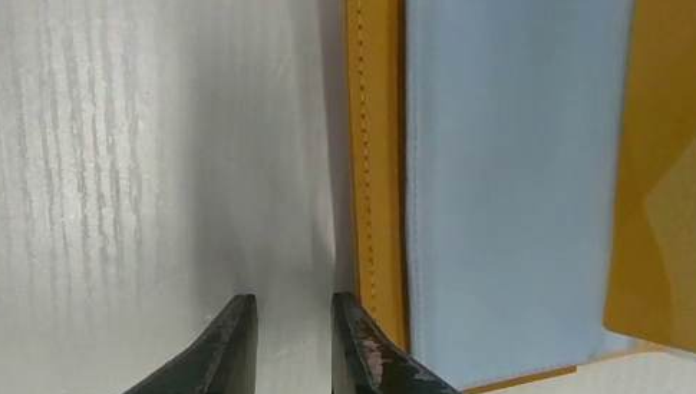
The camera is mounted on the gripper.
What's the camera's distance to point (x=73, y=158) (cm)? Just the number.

13

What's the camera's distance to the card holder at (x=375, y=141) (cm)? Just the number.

14

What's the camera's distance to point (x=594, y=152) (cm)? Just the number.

15

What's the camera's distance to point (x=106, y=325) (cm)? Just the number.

14

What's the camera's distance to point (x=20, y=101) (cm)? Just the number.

13

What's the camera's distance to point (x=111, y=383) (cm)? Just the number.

15

